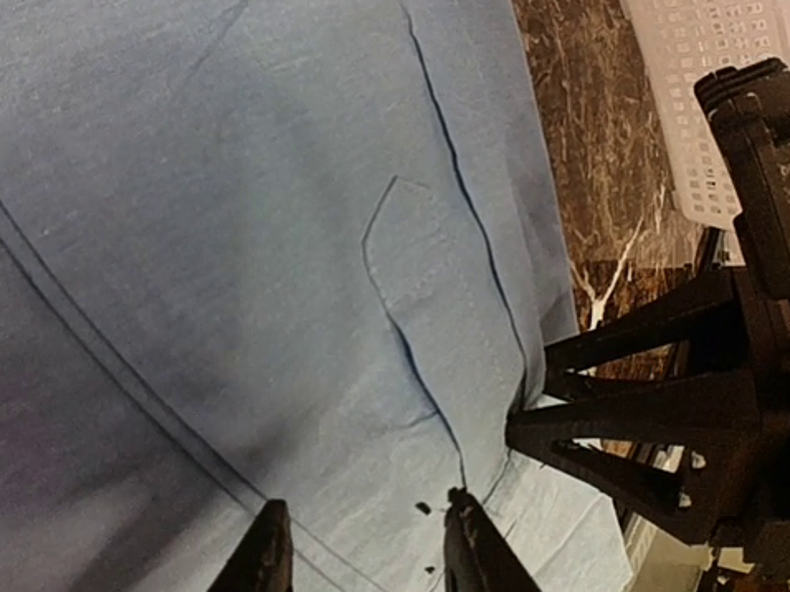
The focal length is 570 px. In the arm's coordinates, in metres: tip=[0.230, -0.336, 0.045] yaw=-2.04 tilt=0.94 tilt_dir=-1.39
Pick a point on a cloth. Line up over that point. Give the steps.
Cloth: pixel (204, 242)
Going straight down, the gripper lands at: (271, 483)
Offset right in the picture ≈ -0.015 m
Offset up in the picture ≈ 0.052 m
Picture right, in the arm's axes = (cos(yaw), sin(yaw)) = (cos(-2.04), sin(-2.04)) = (-0.452, -0.892)
Picture up, in the arm's axes = (-sin(yaw), cos(yaw)) = (0.892, -0.452)
Move = offset right × picture right + offset up × picture up = -0.015 × (-0.452, -0.892) + 0.052 × (0.892, -0.452) = (0.053, -0.010) m
Target = tip + move = (0.230, -0.336) + (0.053, -0.010) = (0.283, -0.346) m
Distance to move = √(0.053² + (-0.010)²) = 0.054 m
Already lined up (within 0.02 m)? 0.054 ≥ 0.02, so no
